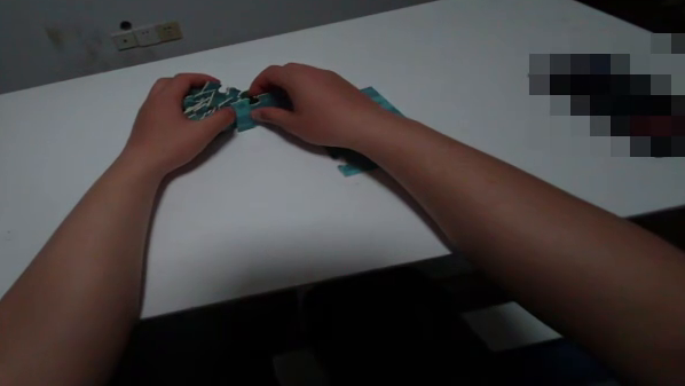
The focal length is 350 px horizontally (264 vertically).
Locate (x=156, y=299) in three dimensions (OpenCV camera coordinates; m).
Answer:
(-0.151, 0.118, 0.277)

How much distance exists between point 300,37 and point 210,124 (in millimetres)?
258

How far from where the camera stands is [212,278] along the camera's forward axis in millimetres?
290

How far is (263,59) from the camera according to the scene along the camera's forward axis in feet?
1.50

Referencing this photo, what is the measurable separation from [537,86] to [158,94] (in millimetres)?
416

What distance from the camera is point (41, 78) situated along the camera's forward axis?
101.0 centimetres

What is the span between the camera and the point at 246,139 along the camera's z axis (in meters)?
0.38

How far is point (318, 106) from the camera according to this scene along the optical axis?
12.33 inches

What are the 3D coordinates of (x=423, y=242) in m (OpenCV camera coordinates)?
(0.061, 0.051, 0.334)

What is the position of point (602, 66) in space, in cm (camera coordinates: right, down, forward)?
(24.7, -17.1, 43.5)

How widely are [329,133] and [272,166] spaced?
79 millimetres

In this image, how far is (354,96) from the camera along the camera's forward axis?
332mm

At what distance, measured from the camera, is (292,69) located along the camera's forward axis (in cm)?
33.6

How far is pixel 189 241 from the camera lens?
304mm

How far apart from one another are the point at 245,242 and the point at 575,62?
420mm

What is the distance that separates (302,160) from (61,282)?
253 mm

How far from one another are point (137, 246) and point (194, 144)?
0.430ft

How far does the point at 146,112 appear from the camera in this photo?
0.970 ft
